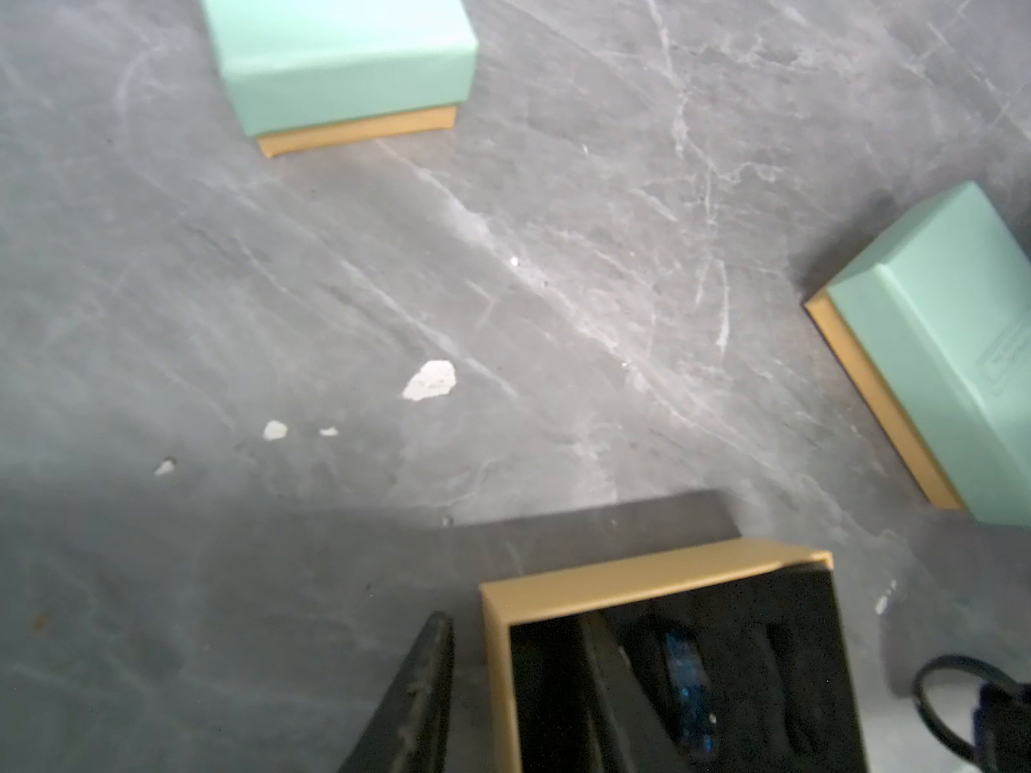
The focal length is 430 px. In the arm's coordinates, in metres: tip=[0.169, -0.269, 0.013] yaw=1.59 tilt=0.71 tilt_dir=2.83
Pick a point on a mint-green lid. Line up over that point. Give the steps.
Mint-green lid: pixel (947, 307)
Where the gripper would land: (521, 634)
Gap right in the image ≈ 0.111 m
Gap up in the image ≈ 0.073 m
Image right, in the arm's axes = (cos(yaw), sin(yaw)) = (cos(1.59), sin(1.59)) = (-0.019, 1.000)
Image up, in the arm's axes = (-sin(yaw), cos(yaw)) = (-1.000, -0.019)
Move = gap right · image right + gap up · image up = 0.111 · (-0.019, 1.000) + 0.073 · (-1.000, -0.019) = (-0.075, 0.110) m
Target = tip + move = (0.169, -0.269) + (-0.075, 0.110) = (0.094, -0.159) m
Length of the move = √((-0.075)² + 0.110²) = 0.133 m
Lined up already (within 0.02 m)? 0.133 ≥ 0.02, so no
